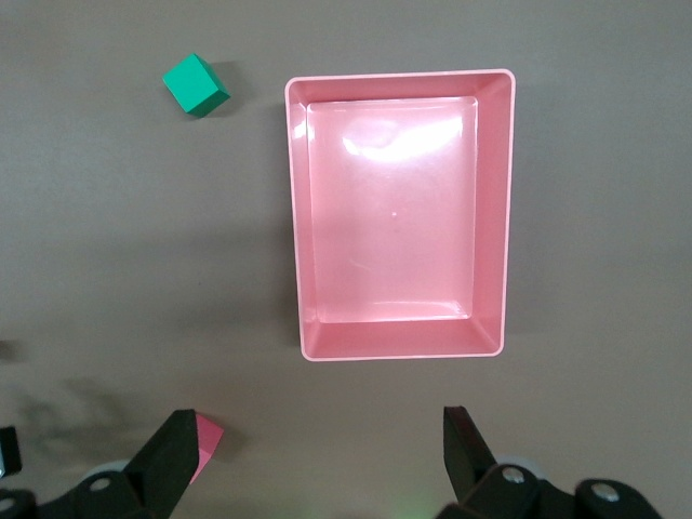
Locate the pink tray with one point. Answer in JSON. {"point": [297, 216]}
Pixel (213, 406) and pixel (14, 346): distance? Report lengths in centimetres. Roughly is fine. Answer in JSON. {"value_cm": 30}
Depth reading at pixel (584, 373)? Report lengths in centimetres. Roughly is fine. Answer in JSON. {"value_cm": 61}
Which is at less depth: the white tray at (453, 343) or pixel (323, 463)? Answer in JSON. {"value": null}
